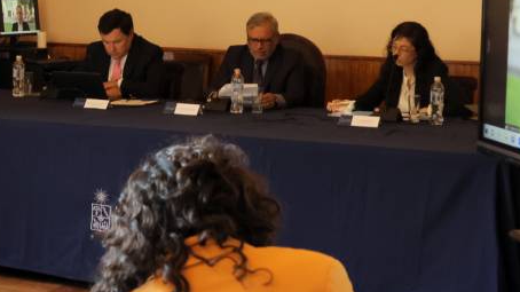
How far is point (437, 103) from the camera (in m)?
5.789
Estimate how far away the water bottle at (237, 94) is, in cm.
615.6
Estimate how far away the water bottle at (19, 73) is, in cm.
693.8
